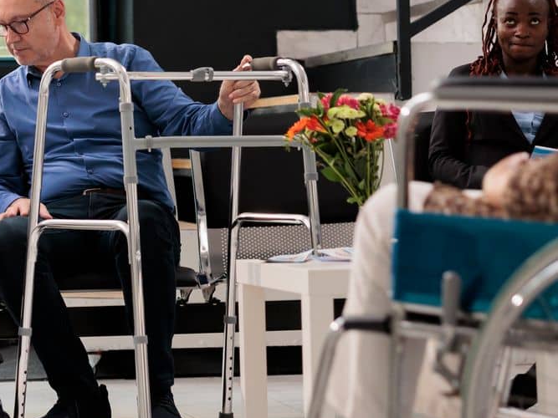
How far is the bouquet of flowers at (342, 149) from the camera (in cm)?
682.0
